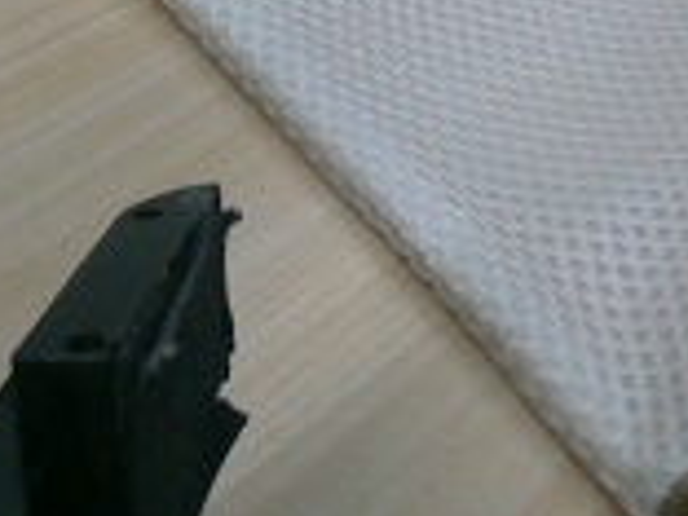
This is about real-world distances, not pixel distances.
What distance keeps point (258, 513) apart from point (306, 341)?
0.092ft

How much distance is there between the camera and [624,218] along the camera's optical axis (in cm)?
17.5

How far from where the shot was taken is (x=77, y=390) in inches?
2.78

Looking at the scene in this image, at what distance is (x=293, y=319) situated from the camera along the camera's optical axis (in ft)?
0.523

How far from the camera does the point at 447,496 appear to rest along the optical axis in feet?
0.488

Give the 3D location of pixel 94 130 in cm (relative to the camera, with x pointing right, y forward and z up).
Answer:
(-4.4, 17.2, 2.3)

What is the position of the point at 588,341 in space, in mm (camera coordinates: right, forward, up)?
(41, 161, -14)

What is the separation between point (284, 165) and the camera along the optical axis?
174 millimetres

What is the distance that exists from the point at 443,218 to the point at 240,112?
4.3cm

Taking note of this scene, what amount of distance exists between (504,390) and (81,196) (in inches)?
3.07

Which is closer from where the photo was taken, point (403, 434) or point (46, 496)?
point (46, 496)

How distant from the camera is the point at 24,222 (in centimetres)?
16.1

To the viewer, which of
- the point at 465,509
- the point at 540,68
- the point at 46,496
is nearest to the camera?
the point at 46,496

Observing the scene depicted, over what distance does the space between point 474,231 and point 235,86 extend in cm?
5.3

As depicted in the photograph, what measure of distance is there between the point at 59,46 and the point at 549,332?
10.4cm

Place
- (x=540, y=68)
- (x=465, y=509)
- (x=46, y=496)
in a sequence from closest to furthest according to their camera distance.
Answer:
1. (x=46, y=496)
2. (x=465, y=509)
3. (x=540, y=68)

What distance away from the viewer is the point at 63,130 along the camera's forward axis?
0.170 metres

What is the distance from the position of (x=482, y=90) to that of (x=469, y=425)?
6.9cm

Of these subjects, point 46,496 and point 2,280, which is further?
point 2,280

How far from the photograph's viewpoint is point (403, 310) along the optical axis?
6.38 inches

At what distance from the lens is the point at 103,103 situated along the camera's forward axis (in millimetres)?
175

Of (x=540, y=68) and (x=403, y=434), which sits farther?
(x=540, y=68)

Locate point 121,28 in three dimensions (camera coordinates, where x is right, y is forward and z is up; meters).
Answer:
(-0.043, 0.184, 0.044)
